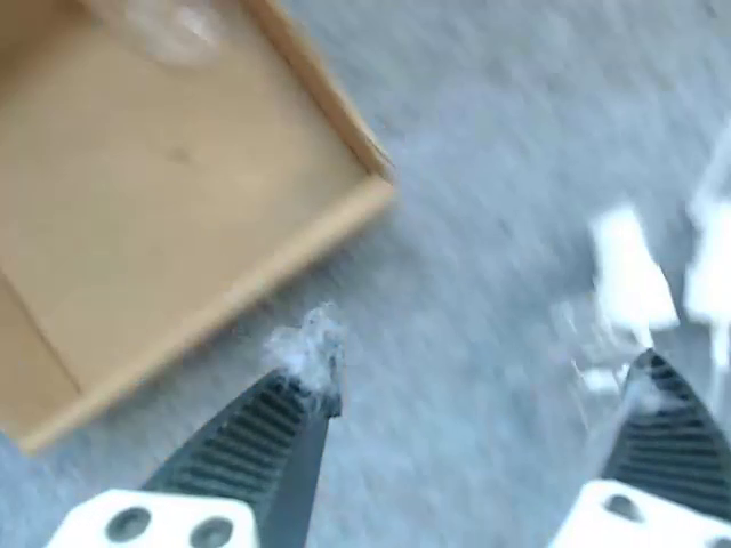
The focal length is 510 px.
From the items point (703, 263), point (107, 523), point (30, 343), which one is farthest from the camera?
point (30, 343)

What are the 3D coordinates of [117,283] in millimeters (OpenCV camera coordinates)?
(-101, 4, 210)

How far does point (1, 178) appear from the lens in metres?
0.216

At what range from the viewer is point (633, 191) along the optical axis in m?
0.188

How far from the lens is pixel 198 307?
20.6 cm

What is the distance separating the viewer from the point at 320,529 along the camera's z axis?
20.4 cm

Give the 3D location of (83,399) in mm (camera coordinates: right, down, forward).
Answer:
(-93, 41, 171)

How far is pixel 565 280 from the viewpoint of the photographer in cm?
19.1

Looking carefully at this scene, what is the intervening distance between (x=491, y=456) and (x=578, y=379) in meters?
0.043

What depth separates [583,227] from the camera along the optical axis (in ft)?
0.625

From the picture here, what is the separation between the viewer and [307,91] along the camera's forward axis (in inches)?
7.88

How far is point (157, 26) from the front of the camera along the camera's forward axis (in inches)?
8.16

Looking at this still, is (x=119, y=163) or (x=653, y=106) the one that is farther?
(x=119, y=163)

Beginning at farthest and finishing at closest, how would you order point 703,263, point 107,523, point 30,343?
point 30,343
point 703,263
point 107,523

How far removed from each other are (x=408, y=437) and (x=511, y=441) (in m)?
0.039

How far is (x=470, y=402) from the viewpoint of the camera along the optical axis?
7.72 inches

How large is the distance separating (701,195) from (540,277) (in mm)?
63

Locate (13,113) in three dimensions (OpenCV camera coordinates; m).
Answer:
(-0.147, -0.067, 0.215)

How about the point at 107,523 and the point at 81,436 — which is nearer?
the point at 107,523

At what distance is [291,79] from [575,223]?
12.1 centimetres

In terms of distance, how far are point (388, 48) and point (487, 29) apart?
37mm

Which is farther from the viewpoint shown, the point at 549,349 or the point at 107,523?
the point at 549,349

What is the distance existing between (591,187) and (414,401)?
0.103 meters
